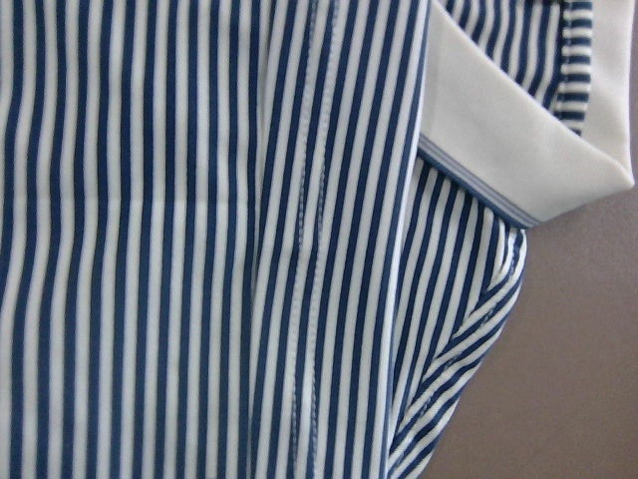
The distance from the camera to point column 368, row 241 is 148 millimeters.
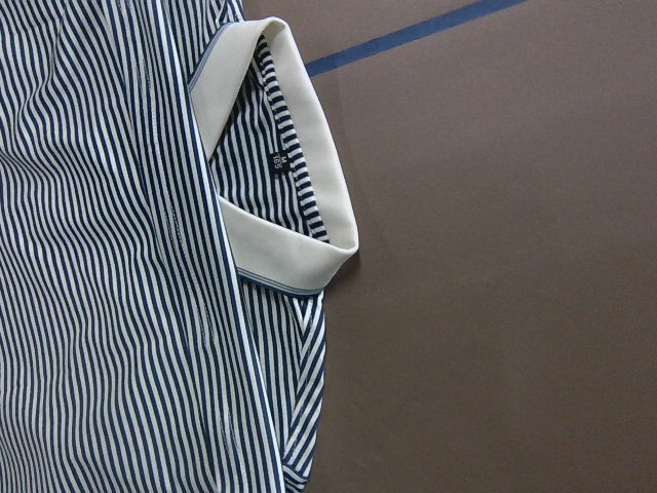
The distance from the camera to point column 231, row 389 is 302 millimeters.
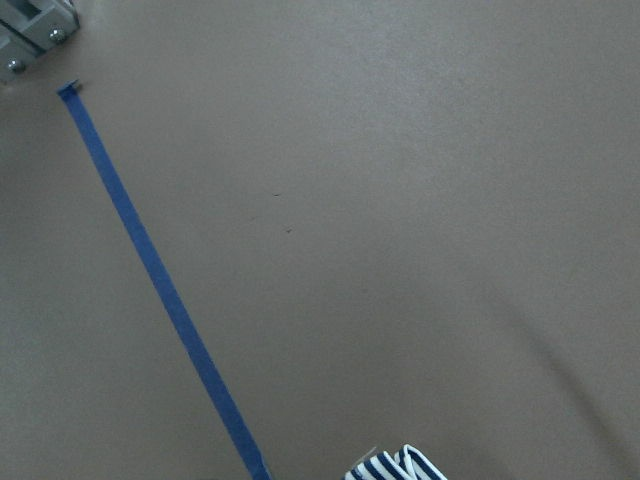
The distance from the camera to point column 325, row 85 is 255 millimeters.
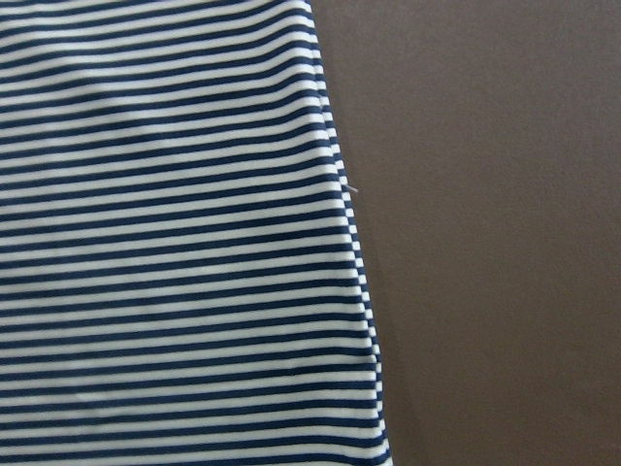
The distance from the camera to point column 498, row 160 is 174 millimeters.
